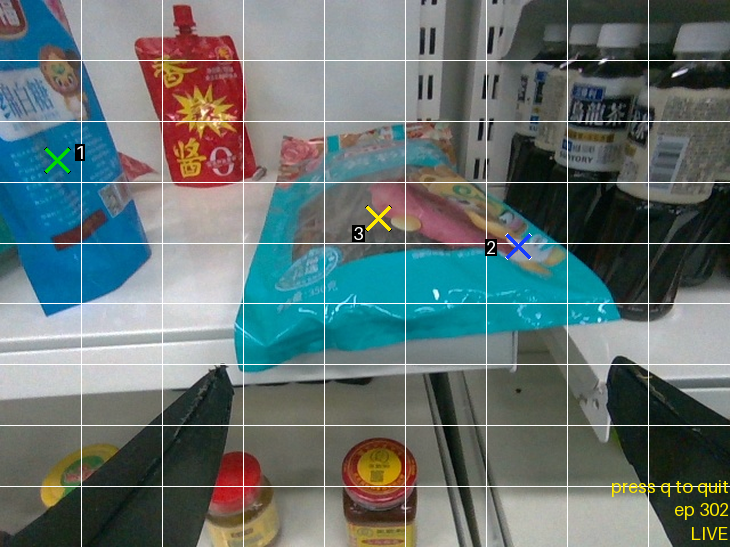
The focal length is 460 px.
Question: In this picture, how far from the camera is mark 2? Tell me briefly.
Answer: Around 28.7 cm.

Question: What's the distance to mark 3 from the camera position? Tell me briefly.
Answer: That's 30.6 cm.

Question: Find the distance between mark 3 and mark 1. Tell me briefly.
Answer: The distance is about 20.0 cm.

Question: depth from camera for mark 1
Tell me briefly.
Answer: Roughly 27.8 cm from the viewpoint.

